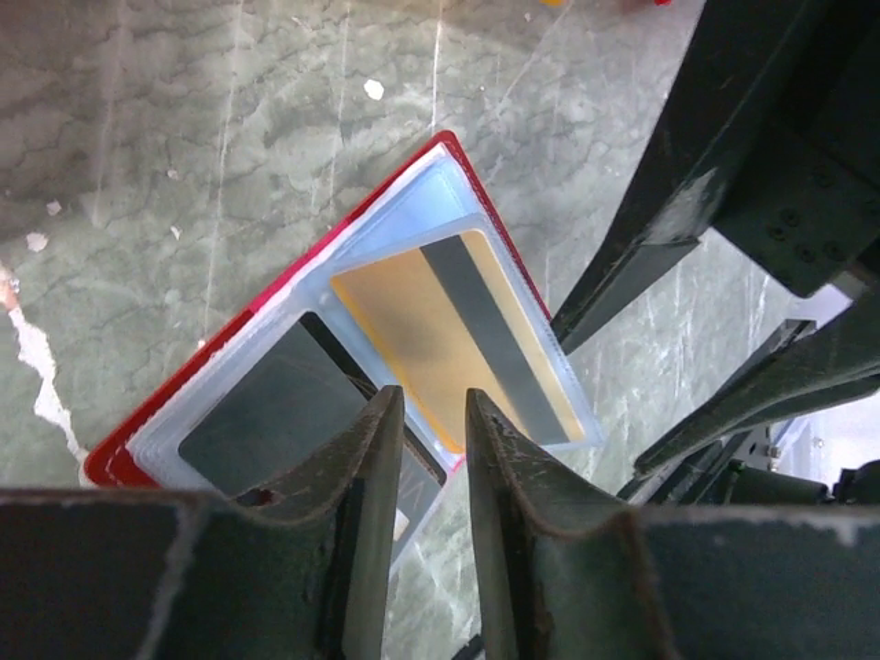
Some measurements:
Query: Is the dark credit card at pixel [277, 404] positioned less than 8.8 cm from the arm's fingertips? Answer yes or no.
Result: Yes.
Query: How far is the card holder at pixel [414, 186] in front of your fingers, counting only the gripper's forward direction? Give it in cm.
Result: 7.5
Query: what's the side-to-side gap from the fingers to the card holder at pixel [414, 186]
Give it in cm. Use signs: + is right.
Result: -1.0
